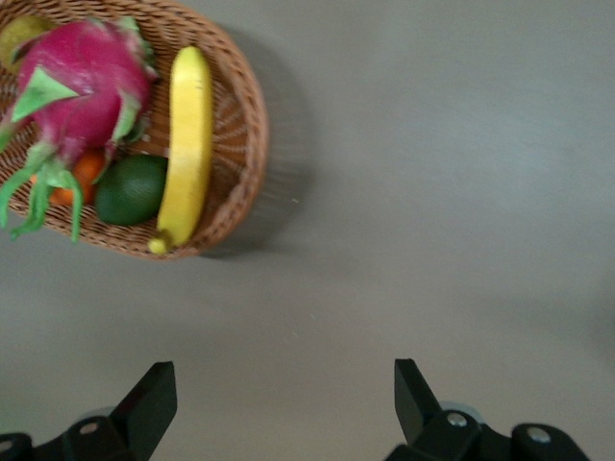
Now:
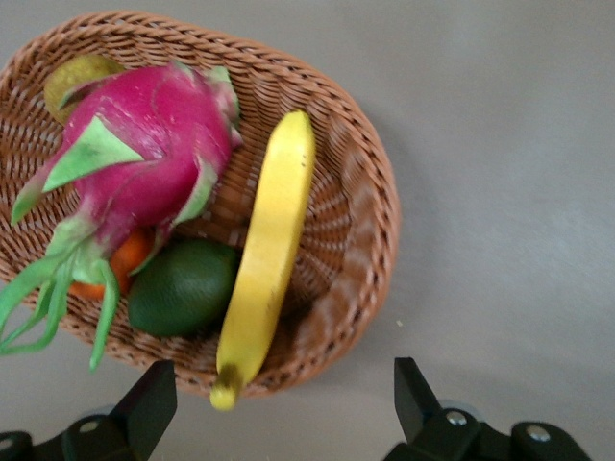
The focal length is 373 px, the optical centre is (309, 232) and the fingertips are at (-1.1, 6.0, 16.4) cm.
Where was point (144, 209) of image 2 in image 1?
[89, 133]
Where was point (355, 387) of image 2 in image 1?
[270, 251]
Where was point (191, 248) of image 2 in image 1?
[133, 160]
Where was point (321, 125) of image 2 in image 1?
[211, 55]
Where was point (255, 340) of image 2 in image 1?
[182, 215]
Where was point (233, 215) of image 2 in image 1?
[164, 135]
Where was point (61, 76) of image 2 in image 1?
[7, 37]
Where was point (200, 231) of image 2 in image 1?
[143, 151]
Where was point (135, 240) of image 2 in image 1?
[91, 159]
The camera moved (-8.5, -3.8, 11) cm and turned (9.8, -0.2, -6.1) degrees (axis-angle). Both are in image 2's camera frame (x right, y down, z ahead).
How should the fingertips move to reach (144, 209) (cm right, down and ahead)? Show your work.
Match in image 1: (89, 133)
Lens distortion: small
With the camera's turn undone = (89, 133) rotated by (-9.8, 0.2, 6.1) degrees = (106, 177)
Parallax in x = 106 - 144 = -38 px
Pixels from centre = 106 - 309 = -203 px
Depth = (focal length · move right - pixels from centre · move ahead) / parallax = (373 · (-8.5) - (-203) · 11) / (-38) = (-3170.5 - (-2233)) / (-38) = -937.5 / (-38) = 24.7 cm
Right of the camera = (x - centre x) · depth / focal length = (144 - 309) · 24.7 / 373 = -10.9 cm
Down from the camera = (y - centre y) · depth / focal length = (209 - 232) · 24.7 / 373 = -1.5 cm
Offset = (right, down, depth) - fingertips = (-10.9, -1.5, 24.7) - (-1.1, 6.0, 16.4) = (-9.8, -7.5, 8.3) cm
Would the fingertips close on that exact spot? no
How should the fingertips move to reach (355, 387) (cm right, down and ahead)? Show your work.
Match in image 1: (270, 251)
Lens distortion: small
With the camera's turn undone = (270, 251) rotated by (-9.8, 0.2, 6.1) degrees = (265, 312)
Parallax in x = 265 - 355 = -90 px
Pixels from centre = 265 - 309 = -44 px
Depth = (focal length · move right - pixels from centre · move ahead) / parallax = (373 · (-8.5) - (-44) · 11) / (-90) = (-3170.5 - (-484)) / (-90) = -2686.5 / (-90) = 29.9 cm
Right of the camera ≈ 3.7 cm
Down from the camera ≈ 12.6 cm
Offset = (right, down, depth) - fingertips = (3.7, 12.6, 29.9) - (-1.1, 6.0, 16.4) = (4.8, 6.6, 13.5) cm
Would the fingertips close on that exact spot? no
